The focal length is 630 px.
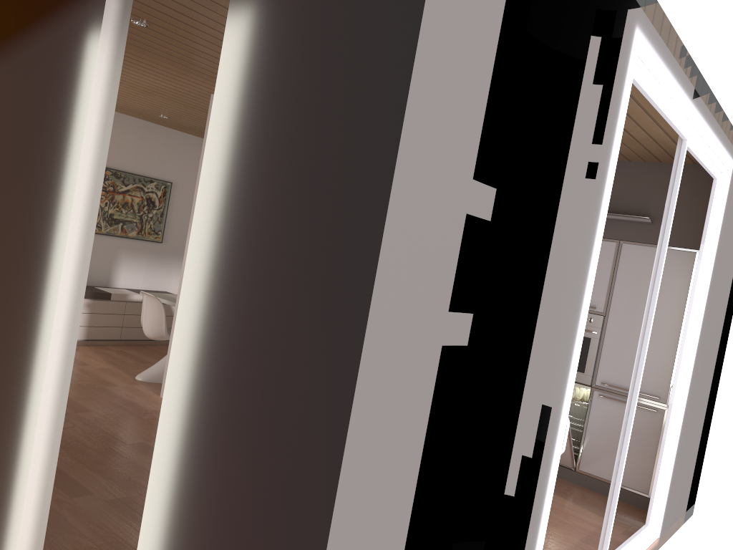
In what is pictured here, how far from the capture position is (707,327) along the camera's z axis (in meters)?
4.51

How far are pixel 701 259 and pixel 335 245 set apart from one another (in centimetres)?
361

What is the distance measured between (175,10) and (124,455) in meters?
2.76

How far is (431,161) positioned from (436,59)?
0.23 meters

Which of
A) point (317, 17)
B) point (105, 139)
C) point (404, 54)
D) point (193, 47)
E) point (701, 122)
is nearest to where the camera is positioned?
point (404, 54)

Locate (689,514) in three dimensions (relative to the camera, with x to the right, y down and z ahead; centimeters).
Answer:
(265, 196, 520)

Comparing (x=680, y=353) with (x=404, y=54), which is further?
(x=680, y=353)

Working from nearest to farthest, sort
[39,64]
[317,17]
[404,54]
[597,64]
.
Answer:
[404,54], [317,17], [597,64], [39,64]

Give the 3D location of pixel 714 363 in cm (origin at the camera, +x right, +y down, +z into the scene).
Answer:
(273, 69, 497)

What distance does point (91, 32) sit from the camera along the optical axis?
7.62 ft

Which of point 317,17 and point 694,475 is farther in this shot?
point 694,475

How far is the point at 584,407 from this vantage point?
5.34m

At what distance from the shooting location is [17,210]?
8.46 feet

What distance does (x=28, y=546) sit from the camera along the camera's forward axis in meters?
2.38

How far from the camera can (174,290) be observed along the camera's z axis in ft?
28.1

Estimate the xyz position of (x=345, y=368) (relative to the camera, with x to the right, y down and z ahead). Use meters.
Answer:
(-0.05, 0.21, 1.46)

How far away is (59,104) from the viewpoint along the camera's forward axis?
2.43 meters

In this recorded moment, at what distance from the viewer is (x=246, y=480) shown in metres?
1.63

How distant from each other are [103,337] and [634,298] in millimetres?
5643

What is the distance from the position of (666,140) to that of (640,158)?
715 mm

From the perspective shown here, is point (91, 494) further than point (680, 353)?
No

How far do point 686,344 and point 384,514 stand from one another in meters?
3.46

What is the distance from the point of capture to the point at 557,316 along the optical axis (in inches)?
90.4
